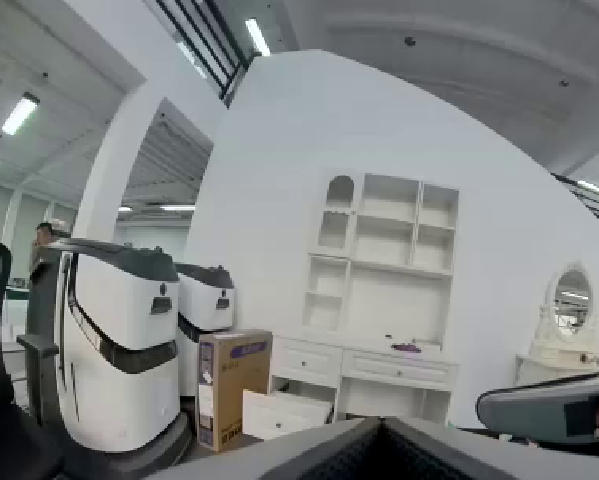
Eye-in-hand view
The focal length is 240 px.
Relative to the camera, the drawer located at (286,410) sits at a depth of 0.9 meters.
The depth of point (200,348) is 1.2 meters.
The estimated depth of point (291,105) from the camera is 2.4 meters.
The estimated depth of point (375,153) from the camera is 1.9 meters.
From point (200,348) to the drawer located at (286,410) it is 0.6 meters.
